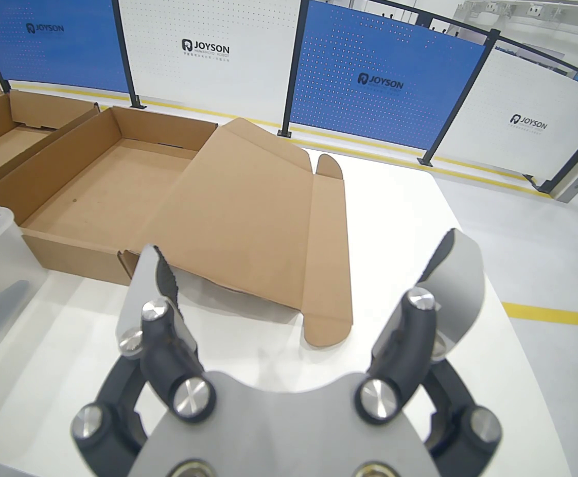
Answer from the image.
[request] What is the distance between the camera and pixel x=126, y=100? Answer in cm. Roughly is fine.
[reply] 234
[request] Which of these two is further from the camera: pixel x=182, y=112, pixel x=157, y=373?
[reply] pixel x=182, y=112
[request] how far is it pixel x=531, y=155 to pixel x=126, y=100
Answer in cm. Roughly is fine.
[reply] 411
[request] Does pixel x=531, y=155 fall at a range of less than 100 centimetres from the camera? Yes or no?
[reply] No
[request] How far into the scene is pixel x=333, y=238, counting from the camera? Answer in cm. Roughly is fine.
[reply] 39
